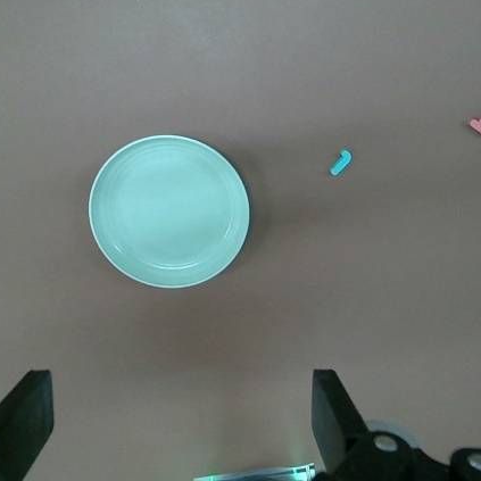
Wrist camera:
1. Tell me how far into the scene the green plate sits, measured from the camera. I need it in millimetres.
558 mm
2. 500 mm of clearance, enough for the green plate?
yep
